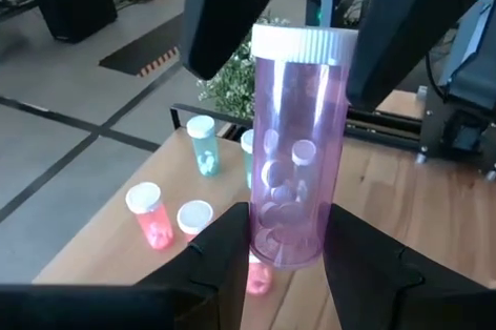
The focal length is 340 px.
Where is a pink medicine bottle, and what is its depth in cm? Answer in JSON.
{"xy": [303, 54], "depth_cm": 8.0}
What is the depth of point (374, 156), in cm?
57.6
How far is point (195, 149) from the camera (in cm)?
34.0
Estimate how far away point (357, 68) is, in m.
0.075
